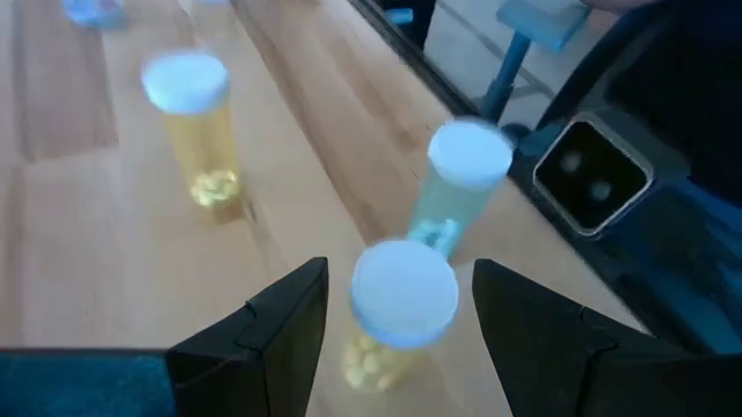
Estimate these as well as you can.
In the wrist camera's image, what's the vertical gap between the yellow medicine bottle at [187, 75] and the gripper's pointing direction, in inches? Return JSON. Use signs: + is up. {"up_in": 2.2}
Would the gripper still be short of the yellow medicine bottle at [187, 75] after advancing 0.83 inches in the direction it points? Return JSON. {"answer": true}
How far should the hand move laterally to line up with the small bottle at [470, 148], in inches? Return JSON. Use signs: + is right. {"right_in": 0.9}
How far apart sideways are the gripper tips and the yellow medicine bottle at [187, 75], and in what direction, in inches? Return JSON. Use signs: + is right. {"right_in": -2.9}
